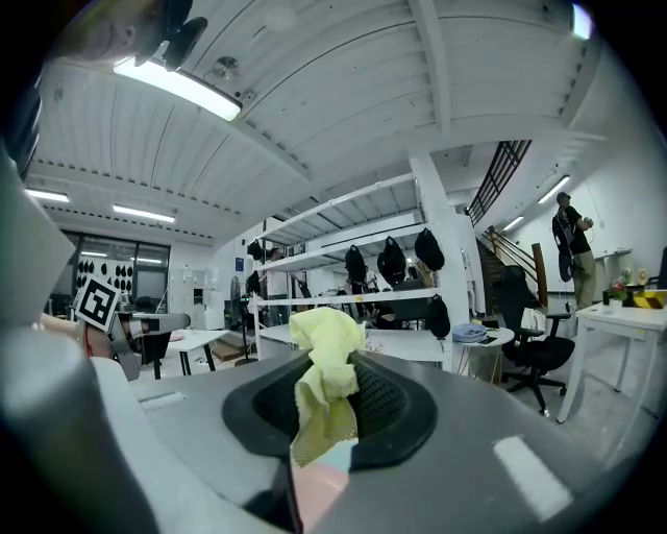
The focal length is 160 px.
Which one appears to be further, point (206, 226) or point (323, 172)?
point (206, 226)

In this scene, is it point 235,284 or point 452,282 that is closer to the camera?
point 452,282

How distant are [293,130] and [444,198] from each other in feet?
5.872

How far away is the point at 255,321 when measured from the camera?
1.759 metres

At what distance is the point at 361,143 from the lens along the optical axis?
1.704m

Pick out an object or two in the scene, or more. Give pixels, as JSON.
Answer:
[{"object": "cloth", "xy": [324, 371]}]

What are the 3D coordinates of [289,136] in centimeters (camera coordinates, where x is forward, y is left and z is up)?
(150.5, 51.3, 160.5)

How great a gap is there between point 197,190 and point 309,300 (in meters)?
2.689

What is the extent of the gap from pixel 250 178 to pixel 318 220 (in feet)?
4.919

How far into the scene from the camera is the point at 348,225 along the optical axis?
6.155ft

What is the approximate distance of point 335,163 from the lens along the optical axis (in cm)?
198.2

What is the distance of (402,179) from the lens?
103.9 centimetres

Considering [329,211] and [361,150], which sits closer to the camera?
[329,211]

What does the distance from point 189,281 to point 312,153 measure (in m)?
3.960

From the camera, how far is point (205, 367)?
1775mm

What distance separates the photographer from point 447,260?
3.677ft

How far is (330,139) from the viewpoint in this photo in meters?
1.625

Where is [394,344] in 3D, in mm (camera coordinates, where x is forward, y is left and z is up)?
(1107, -483, -576)
